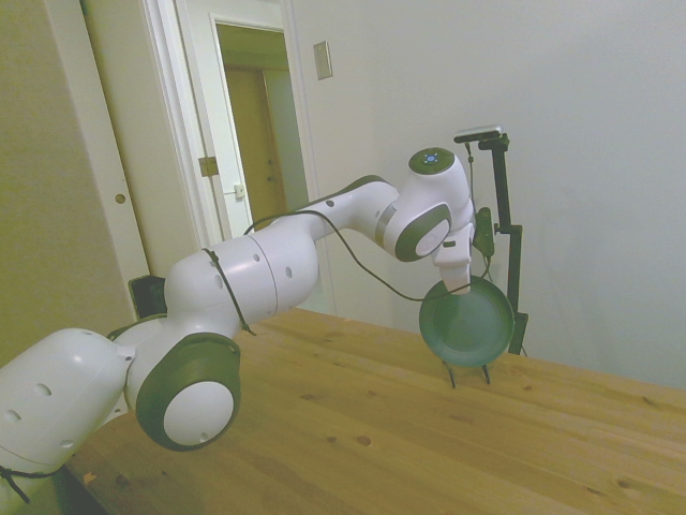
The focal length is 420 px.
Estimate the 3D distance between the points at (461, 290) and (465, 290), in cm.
0.7
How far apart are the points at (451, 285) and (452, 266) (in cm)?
4.2
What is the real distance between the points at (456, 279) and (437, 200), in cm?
16.7
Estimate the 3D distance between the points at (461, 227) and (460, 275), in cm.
8.2
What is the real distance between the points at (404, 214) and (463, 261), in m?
0.148
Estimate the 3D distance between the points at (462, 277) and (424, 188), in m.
0.190
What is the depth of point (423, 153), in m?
0.634
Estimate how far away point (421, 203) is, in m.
0.618
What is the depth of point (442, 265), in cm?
71.0
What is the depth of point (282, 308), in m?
0.511
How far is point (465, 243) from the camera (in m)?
0.695
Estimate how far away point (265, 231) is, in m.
0.523
